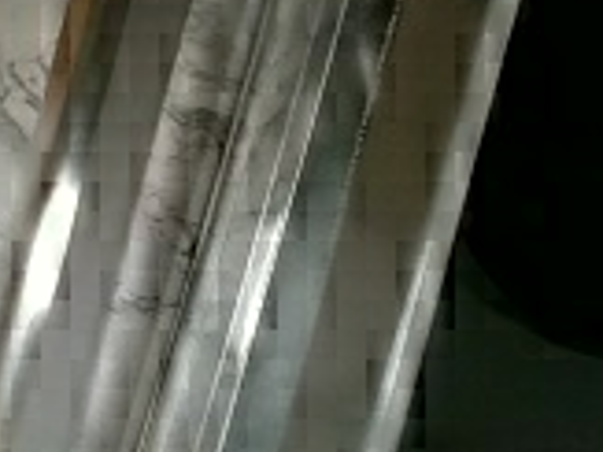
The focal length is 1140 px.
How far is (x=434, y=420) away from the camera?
393mm

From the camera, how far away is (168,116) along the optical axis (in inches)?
14.35

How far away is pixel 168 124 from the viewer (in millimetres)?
365

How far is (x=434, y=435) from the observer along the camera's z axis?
0.394 m

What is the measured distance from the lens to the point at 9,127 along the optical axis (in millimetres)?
338

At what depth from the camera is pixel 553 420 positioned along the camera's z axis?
41.8 centimetres

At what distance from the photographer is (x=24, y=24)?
33.5 centimetres

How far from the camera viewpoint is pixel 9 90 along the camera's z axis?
1.103 ft
